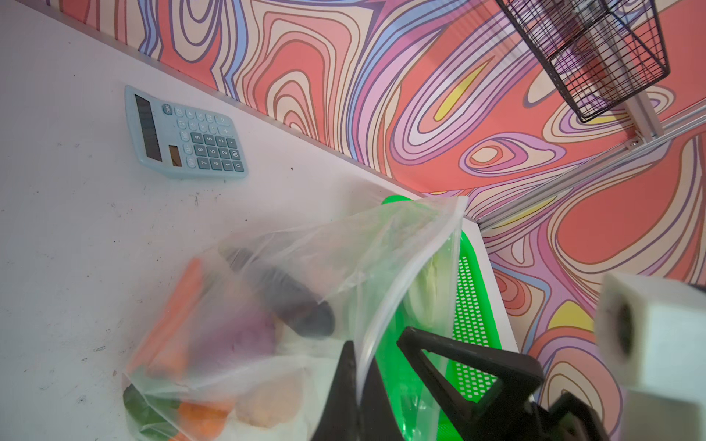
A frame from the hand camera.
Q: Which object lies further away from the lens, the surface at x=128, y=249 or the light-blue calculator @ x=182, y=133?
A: light-blue calculator @ x=182, y=133
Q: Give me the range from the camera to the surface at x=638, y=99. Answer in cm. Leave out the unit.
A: 50.3
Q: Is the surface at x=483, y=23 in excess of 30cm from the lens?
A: yes
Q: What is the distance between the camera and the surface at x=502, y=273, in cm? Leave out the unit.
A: 80.5
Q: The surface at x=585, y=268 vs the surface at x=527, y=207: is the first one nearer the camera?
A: yes
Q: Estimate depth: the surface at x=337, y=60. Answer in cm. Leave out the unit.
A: 45.9
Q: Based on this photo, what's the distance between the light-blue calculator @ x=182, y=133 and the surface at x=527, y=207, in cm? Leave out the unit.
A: 92.0
